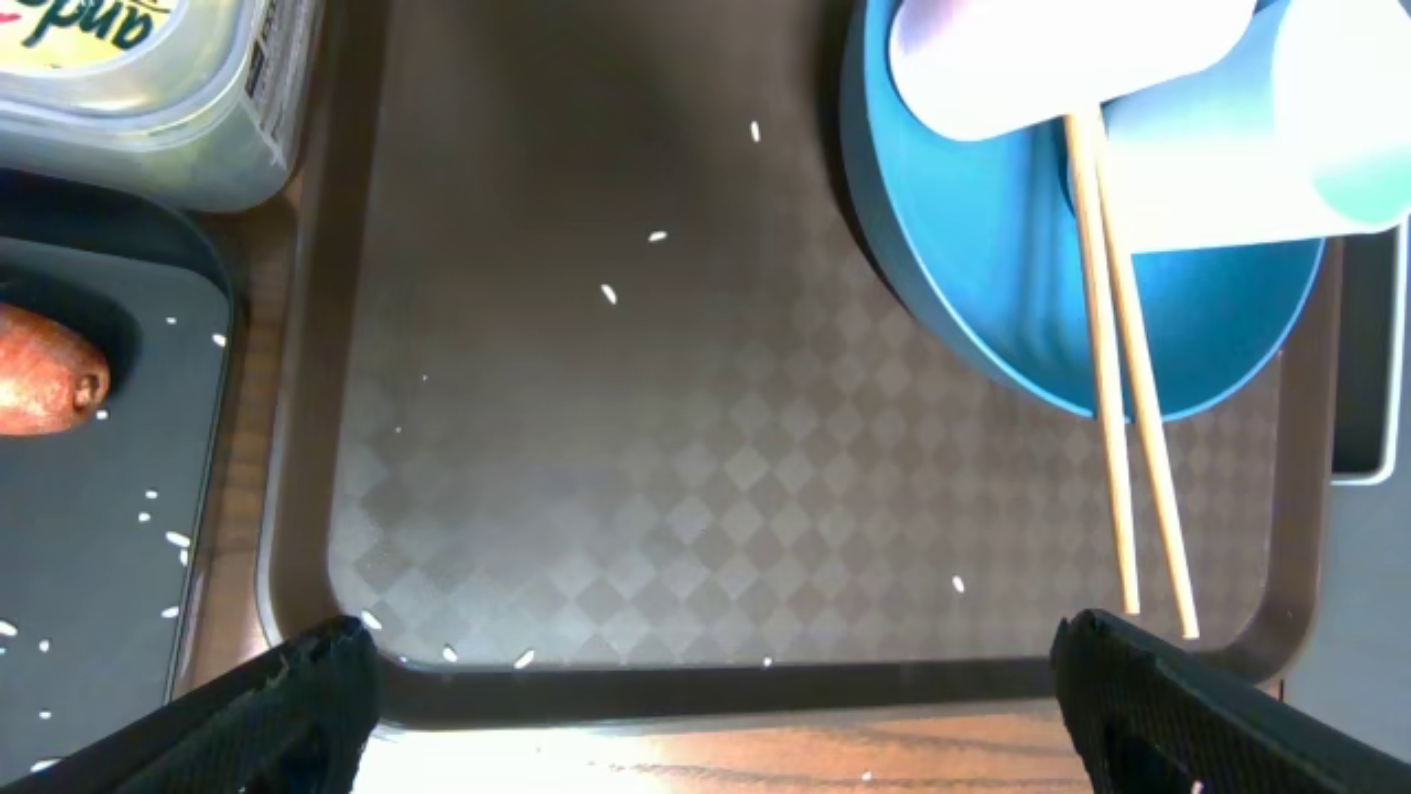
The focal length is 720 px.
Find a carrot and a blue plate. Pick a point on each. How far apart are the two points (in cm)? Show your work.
Carrot: pixel (51, 362), depth: about 15.4 cm
Blue plate: pixel (962, 201), depth: about 26.4 cm
Offset across the image: about 24.4 cm
Depth offset = 26.4 - 15.4 = 11.0 cm
Straight-line distance = sqrt(offset across the image^2 + depth offset^2) = sqrt(24.4^2 + 11.0^2) = 26.8 cm
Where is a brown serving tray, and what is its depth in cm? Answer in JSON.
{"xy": [649, 466], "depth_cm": 22.4}
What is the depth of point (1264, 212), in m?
0.217
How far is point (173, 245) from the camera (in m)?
0.181
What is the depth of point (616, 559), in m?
0.220
